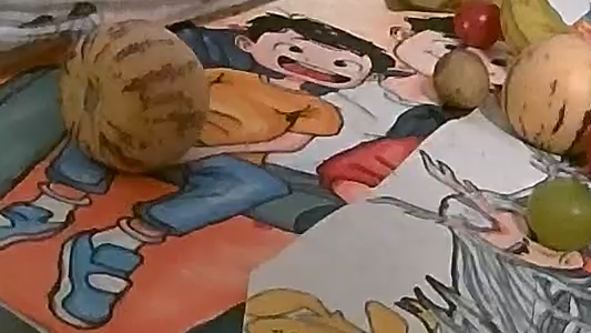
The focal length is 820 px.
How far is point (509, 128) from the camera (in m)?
0.376
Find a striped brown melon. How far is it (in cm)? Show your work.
Location: (133, 90)
Edge pixels: (133, 21), (133, 171)
Size in pixels = 171 - 21 = 150 px
Real size ~ 4.9 cm
Depth = focal length * real size / size in pixels = 820 * 4.9 / 150 = 26.8 cm
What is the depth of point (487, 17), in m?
0.455
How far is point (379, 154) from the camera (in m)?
0.322
